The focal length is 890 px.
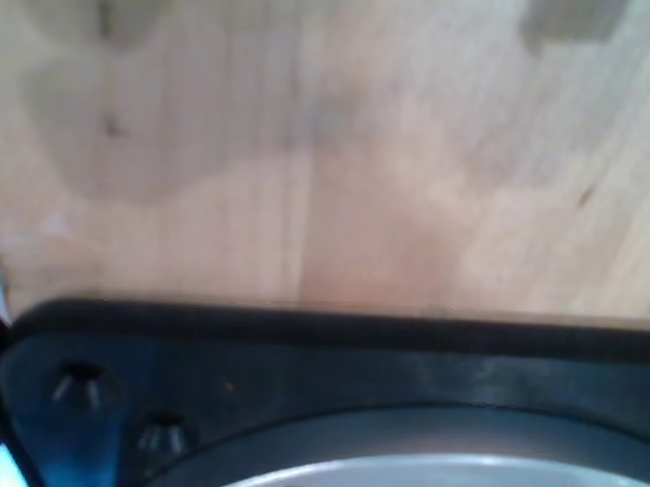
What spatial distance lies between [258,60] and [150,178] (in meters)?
0.023

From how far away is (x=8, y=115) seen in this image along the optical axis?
108 mm

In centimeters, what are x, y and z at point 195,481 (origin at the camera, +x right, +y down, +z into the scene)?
(-2.0, 3.7, 13.7)

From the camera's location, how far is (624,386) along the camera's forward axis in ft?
0.462

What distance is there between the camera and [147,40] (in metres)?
0.101

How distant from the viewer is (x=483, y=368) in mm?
137

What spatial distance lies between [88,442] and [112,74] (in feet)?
0.237

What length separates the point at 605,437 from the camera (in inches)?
5.37

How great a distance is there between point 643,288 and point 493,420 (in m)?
0.029

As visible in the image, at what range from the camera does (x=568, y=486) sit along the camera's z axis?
138 mm

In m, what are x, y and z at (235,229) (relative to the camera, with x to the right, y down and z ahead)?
(-0.012, -0.002, 0.123)

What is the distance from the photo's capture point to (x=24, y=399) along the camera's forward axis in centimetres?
14.2

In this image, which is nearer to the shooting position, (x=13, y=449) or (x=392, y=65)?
(x=392, y=65)

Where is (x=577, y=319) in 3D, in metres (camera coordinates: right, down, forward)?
(0.038, 0.011, 0.138)

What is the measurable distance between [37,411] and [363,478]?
5.5 centimetres

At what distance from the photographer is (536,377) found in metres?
0.139

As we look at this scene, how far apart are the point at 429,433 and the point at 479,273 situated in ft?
0.080

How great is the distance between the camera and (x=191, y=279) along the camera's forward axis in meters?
0.130

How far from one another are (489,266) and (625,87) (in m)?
0.032
